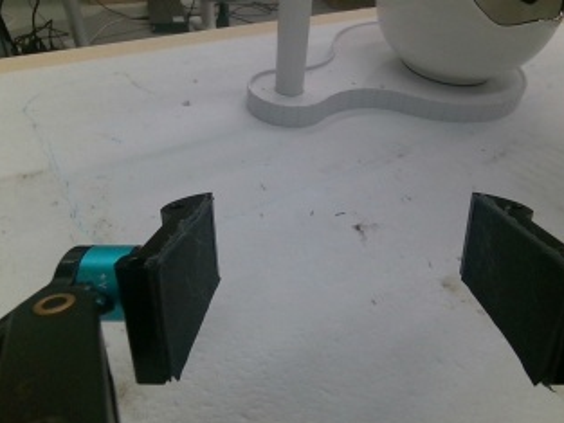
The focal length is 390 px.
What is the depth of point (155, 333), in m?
0.075
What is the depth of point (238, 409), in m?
0.136
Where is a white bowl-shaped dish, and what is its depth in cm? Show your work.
Position in the image: (462, 40)
Endpoints: (388, 42), (546, 42)
Apparent span = 546 - 388 = 158 px
Physical span: about 11.0 cm
Depth = focal length * physical span / apparent span = 390 * 11.0 / 158 = 27.2 cm
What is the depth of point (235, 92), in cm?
29.4
